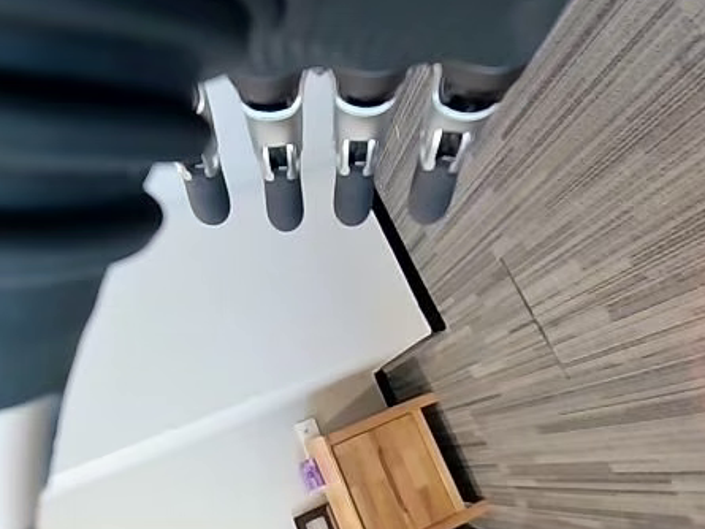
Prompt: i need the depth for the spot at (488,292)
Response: 112.3 cm

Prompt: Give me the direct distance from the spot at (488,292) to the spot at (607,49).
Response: 49.8 cm

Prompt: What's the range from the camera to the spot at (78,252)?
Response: 6.7 cm

